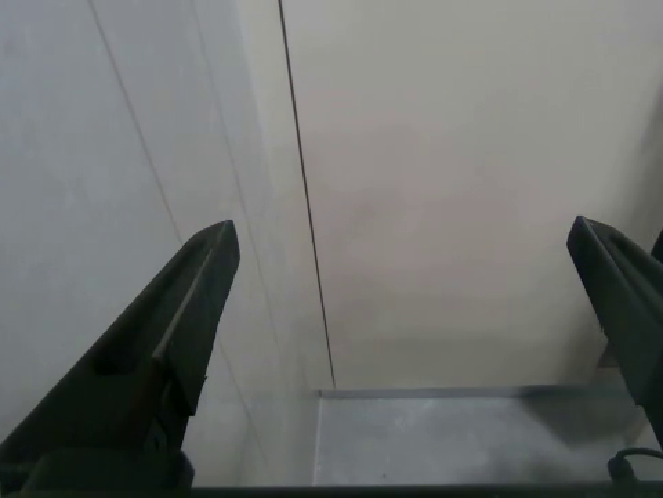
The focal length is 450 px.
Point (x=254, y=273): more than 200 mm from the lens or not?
Yes

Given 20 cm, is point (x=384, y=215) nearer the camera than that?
No

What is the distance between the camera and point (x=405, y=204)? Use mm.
461

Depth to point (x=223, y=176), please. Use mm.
319

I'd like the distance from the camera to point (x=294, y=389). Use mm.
570

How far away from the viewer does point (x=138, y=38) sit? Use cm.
20.6

